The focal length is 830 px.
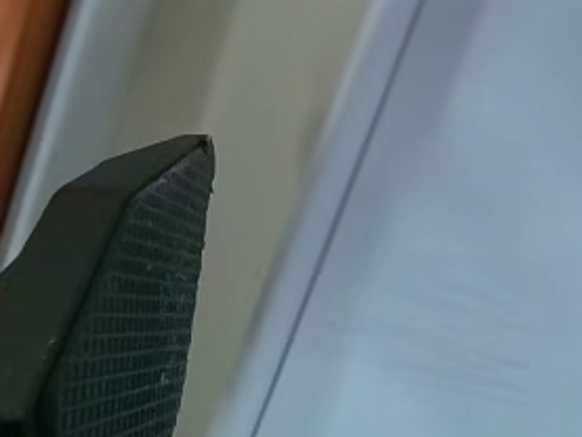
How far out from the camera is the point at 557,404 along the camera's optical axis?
12.1cm

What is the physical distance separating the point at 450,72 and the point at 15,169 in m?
0.062

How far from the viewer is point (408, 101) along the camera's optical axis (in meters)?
0.123

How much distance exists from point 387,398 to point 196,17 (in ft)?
0.212

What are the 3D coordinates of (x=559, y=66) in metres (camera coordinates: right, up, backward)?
(0.040, 0.022, -0.118)

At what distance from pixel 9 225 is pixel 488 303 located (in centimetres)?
6.7

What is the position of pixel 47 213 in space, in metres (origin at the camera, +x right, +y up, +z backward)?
(-0.021, 0.001, -0.077)

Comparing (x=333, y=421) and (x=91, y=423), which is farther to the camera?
(x=333, y=421)

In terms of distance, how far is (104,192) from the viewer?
7.9cm

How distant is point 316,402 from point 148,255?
0.056 m

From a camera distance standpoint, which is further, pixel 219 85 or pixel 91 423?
pixel 219 85

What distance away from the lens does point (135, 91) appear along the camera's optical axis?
0.426 feet

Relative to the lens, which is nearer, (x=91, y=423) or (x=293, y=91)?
(x=91, y=423)

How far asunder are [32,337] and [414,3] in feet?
0.262

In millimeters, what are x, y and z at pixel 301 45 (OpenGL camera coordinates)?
(2, 27, -126)

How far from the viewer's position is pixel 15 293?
0.224 ft

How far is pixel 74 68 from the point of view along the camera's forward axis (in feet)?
0.366

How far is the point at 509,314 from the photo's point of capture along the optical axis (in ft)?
0.400

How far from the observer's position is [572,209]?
4.69 inches

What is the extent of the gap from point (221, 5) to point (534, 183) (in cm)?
5.5

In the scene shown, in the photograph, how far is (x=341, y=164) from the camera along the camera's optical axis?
0.125 meters
